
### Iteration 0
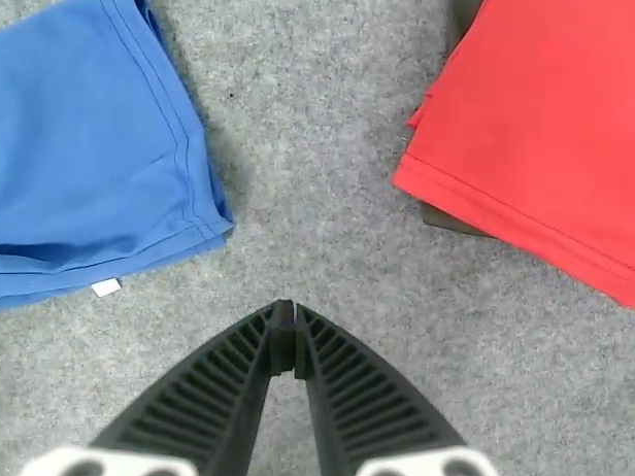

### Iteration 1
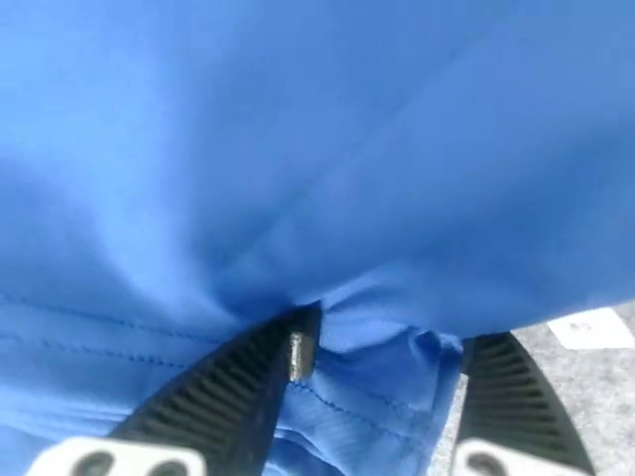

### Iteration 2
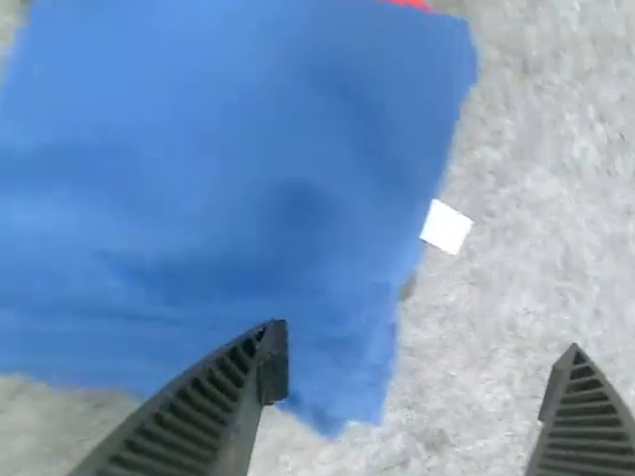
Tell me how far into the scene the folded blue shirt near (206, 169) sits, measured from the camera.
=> Approx. 17.4 centimeters.
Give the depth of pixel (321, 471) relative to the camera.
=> Approx. 25.4 centimeters.
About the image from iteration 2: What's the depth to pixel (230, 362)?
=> Approx. 11.2 centimeters.
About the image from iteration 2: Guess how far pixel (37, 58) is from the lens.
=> Approx. 16.8 centimeters.
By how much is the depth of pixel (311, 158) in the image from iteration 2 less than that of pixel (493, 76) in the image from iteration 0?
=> 5.7 centimeters.
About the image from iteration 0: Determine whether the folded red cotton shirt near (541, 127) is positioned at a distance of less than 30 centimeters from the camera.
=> Yes.
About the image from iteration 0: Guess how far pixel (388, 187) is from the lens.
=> Approx. 27.1 centimeters.
